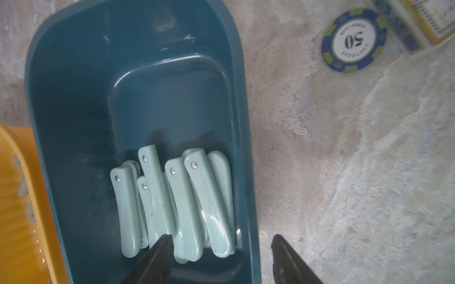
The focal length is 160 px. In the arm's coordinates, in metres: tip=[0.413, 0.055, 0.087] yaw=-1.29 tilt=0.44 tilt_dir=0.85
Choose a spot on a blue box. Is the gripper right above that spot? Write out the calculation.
Blue box: at (74, 98)
Going straight down, the gripper lands at: (238, 198)
Error right in the picture ≈ -0.157 m
Error up in the picture ≈ 0.089 m
Picture right, in the arm's axes = (cos(yaw), sin(yaw)) = (cos(-1.29), sin(-1.29)) = (0.277, -0.961)
Picture up, in the arm's axes = (-sin(yaw), cos(yaw)) = (0.961, 0.277)
Move = error right × picture right + error up × picture up = -0.157 × (0.277, -0.961) + 0.089 × (0.961, 0.277) = (0.042, 0.176) m
Goal = tip + move = (0.413, 0.055) + (0.042, 0.176) = (0.455, 0.231) m
Length of the move = √(0.042² + 0.176²) = 0.181 m
Lined up (within 0.02 m)? 0.181 ≥ 0.02, so no
